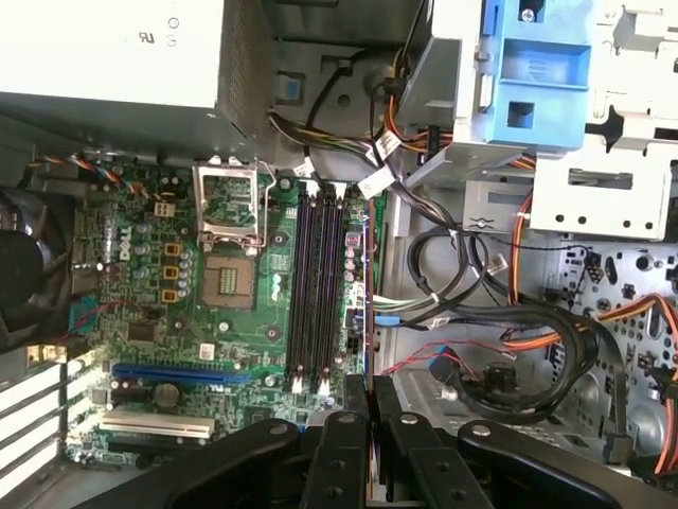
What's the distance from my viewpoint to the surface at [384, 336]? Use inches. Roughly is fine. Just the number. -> 14
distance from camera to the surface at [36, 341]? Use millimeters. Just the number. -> 262
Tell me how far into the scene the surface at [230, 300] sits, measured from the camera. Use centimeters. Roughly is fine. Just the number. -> 33
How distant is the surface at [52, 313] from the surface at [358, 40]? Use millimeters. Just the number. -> 290
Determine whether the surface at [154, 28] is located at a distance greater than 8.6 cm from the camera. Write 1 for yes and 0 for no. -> 1
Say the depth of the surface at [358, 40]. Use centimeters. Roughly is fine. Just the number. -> 32
